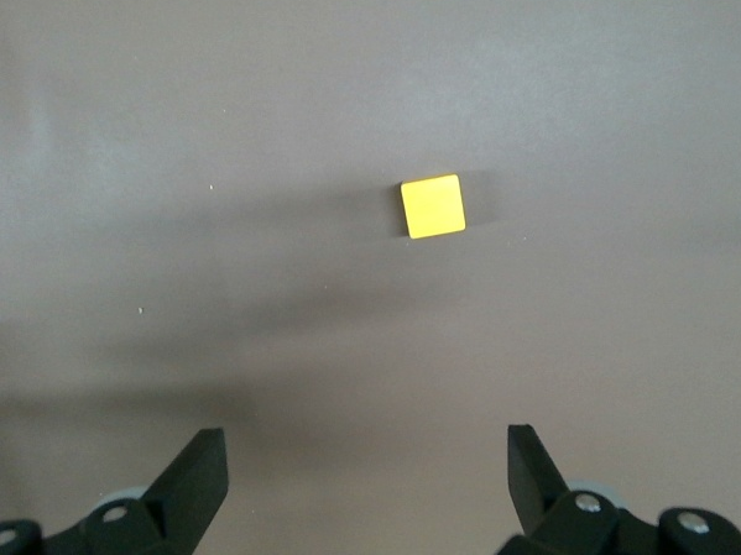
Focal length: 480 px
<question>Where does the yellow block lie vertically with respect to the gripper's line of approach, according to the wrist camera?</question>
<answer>Jog 8.3 cm up.</answer>
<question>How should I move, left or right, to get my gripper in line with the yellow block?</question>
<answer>It's right for the yellow block.</answer>
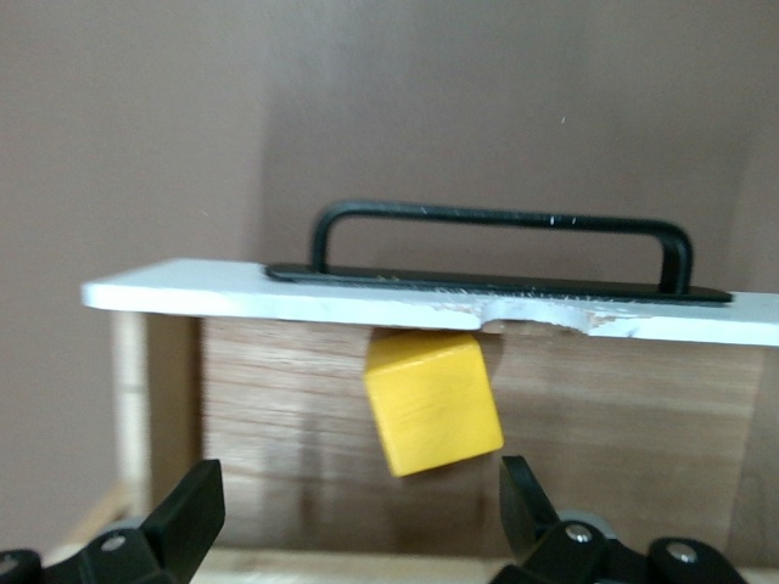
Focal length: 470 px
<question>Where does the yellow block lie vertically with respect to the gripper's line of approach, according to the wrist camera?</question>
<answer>Jog 2.2 cm up.</answer>
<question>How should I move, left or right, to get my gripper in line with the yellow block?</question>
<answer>It's right for the yellow block.</answer>
